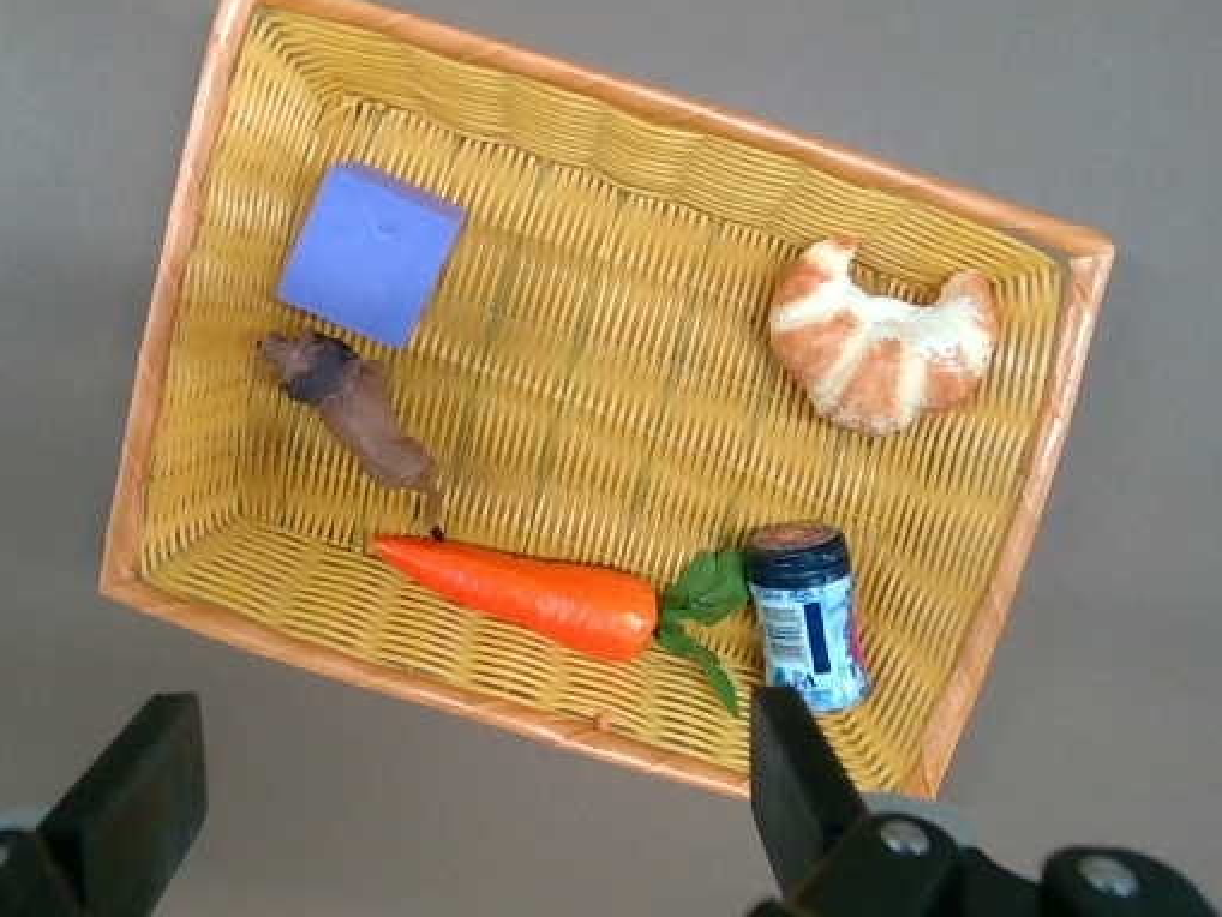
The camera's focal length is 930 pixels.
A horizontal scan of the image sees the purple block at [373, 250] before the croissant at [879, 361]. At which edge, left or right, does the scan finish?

right

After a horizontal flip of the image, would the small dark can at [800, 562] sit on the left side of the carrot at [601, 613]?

yes

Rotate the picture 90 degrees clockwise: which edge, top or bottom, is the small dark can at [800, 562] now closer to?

bottom

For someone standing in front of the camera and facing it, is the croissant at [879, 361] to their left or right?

left

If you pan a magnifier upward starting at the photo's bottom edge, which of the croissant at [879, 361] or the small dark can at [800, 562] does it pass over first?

the small dark can

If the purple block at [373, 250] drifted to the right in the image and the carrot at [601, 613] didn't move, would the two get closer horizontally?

yes

